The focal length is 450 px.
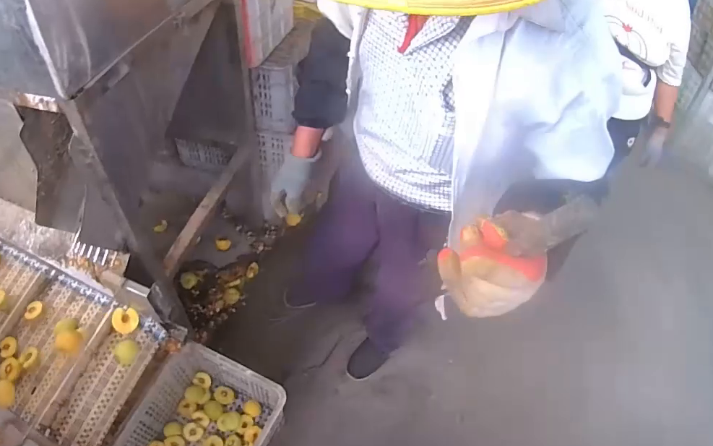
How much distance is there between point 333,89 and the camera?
867 millimetres

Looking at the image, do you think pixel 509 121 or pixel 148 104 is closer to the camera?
pixel 509 121

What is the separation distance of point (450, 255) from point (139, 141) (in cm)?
72.0

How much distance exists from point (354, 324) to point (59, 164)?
1017 mm

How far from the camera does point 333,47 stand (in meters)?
0.822

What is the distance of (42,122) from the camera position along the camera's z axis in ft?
2.348

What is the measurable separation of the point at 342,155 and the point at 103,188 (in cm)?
78.9

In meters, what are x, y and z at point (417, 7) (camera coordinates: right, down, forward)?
(0.050, -0.153, 0.292)

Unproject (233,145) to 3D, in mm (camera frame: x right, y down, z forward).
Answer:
(-396, -257, 1399)

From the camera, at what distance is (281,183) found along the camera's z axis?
0.955 m

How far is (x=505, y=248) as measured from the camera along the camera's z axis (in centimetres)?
38.1

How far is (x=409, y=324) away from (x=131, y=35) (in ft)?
3.516

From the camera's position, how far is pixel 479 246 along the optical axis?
0.403 metres

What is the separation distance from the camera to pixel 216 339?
152.3 cm

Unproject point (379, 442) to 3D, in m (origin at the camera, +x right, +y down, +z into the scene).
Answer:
(0.103, 0.696, 1.311)

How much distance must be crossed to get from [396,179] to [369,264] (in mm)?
677

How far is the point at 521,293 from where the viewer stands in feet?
1.356

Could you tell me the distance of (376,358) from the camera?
1.405 m

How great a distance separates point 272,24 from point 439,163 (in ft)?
2.914
